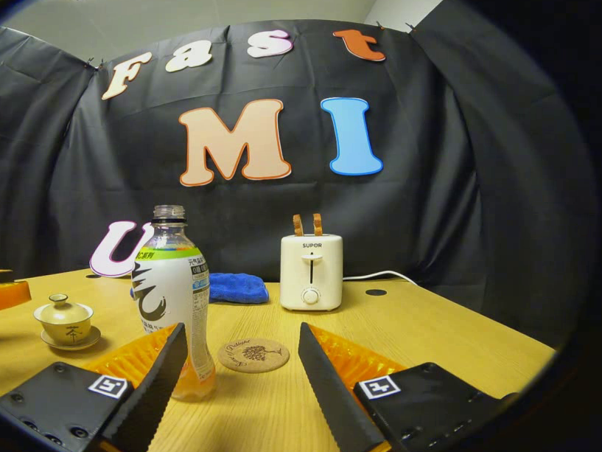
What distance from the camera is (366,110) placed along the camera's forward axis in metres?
0.700

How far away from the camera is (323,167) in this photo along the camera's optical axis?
72.3 cm

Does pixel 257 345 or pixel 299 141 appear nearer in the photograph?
pixel 257 345

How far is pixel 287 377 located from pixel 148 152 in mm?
967

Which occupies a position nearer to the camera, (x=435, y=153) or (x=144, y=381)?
(x=144, y=381)

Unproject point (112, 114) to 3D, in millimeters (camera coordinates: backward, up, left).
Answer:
(-788, 670, 918)

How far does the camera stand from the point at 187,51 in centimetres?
80.7

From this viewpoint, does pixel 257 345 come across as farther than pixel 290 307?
No

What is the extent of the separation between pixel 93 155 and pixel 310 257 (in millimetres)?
1170

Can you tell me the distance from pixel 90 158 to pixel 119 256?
633mm

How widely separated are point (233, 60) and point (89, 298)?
1.155 m

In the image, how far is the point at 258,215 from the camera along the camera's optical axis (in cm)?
73.9

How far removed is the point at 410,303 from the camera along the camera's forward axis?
472mm

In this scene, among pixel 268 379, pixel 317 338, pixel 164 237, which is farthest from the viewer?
pixel 268 379

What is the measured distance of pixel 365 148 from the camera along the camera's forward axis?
27.52 inches

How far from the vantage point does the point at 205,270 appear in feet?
0.579

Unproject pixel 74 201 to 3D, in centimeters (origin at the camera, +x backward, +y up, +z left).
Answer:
(-75.3, 14.2, 108.9)

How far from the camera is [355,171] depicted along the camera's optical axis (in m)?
0.705

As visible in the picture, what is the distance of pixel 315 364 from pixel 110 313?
1.495 feet

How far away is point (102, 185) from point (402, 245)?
1227 millimetres

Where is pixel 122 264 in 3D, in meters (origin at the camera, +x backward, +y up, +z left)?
(-0.640, -0.157, 0.610)

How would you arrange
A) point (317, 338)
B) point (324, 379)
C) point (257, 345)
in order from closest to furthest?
point (324, 379), point (317, 338), point (257, 345)

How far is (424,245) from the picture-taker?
671 millimetres
